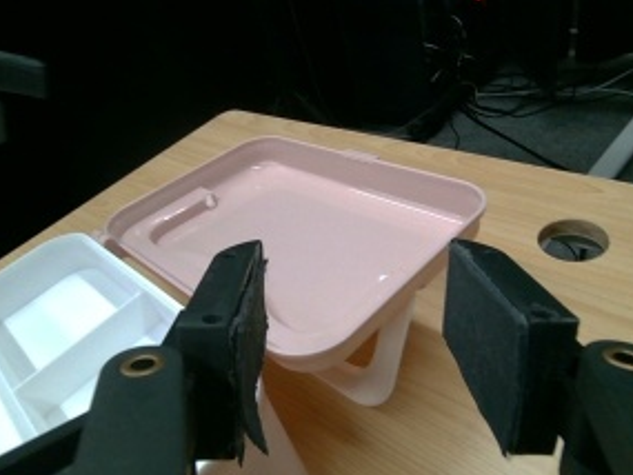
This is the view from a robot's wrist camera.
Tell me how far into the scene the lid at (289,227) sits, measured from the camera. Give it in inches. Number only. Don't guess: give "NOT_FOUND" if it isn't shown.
12.9
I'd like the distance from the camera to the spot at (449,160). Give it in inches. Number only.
19.7
